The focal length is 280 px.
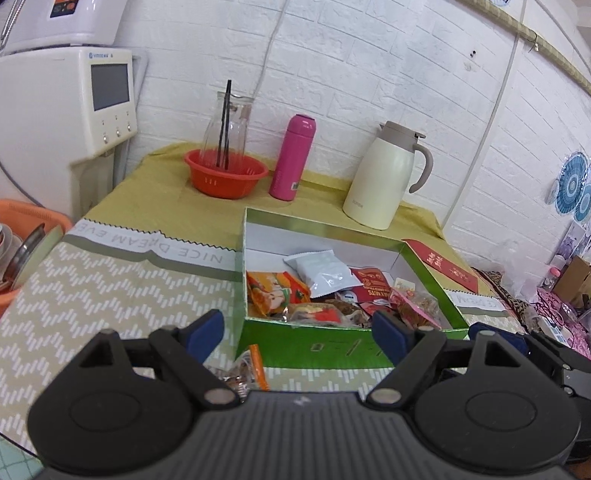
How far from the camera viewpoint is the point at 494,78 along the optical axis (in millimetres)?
600

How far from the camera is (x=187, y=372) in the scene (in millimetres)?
67

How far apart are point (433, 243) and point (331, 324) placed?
1.987 ft

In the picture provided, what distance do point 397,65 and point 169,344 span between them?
764mm

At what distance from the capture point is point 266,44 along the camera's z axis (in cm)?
54.8

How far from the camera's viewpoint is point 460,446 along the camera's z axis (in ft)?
0.12

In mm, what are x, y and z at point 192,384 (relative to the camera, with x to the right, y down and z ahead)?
(-27, 37, 62)

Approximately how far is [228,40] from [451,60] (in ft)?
1.95

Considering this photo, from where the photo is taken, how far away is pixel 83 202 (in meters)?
0.52

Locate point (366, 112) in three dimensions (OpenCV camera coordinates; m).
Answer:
(0.179, -0.327, 0.656)

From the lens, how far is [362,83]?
2.020 feet

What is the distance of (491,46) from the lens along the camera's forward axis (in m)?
0.54

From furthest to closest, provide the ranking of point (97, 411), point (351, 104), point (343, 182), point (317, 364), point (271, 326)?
point (343, 182)
point (351, 104)
point (317, 364)
point (271, 326)
point (97, 411)

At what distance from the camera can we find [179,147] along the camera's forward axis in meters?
0.64

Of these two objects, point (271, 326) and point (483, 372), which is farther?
point (271, 326)

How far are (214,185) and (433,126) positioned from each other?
604 millimetres

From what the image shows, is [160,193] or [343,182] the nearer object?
[160,193]

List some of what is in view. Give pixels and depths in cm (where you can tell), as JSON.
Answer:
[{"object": "red plastic basket", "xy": [226, 179], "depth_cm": 52.6}, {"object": "cream thermal jug", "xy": [386, 174], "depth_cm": 62.4}, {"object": "orange packet", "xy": [276, 291], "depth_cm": 30.2}, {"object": "silver foil pouch", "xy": [322, 271], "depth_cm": 37.1}, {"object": "red nut packet", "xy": [373, 288], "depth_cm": 41.3}, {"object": "glass carafe", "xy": [226, 132]}]
